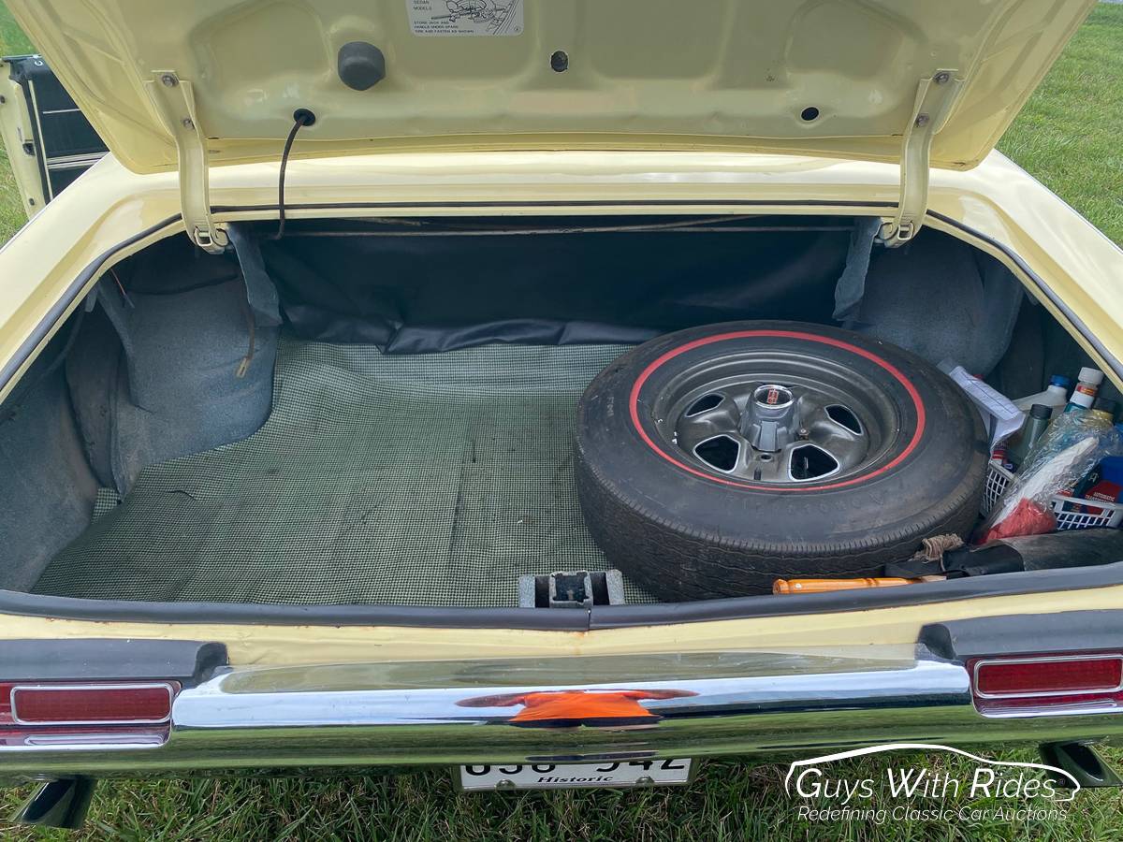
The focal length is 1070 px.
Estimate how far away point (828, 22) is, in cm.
155.3
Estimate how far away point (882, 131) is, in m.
1.699
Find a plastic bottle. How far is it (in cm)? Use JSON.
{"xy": [1068, 434], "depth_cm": 169.6}
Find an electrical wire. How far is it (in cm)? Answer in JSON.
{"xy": [288, 140], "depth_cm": 165.0}
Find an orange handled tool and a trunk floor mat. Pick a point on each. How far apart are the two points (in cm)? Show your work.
Orange handled tool: at (844, 585), depth ~ 139.4 cm
Trunk floor mat: at (363, 486), depth ~ 204.5 cm
Offset across the image ~ 75.3 cm
Depth offset = 204.5 - 139.4 = 65.1 cm
Straight-line distance = sqrt(offset across the image**2 + depth offset**2) = sqrt(75.3**2 + 65.1**2) = 99.5 cm
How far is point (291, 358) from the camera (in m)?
2.257
